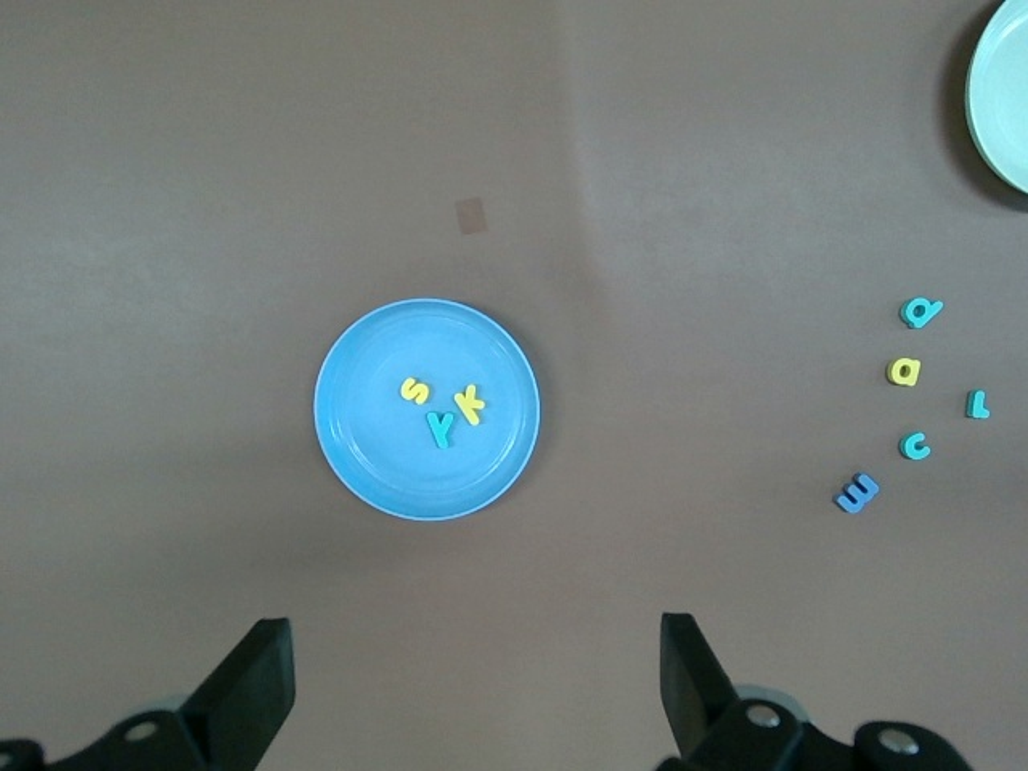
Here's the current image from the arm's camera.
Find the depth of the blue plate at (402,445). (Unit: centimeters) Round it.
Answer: 57
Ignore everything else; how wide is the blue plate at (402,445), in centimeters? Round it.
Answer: 20
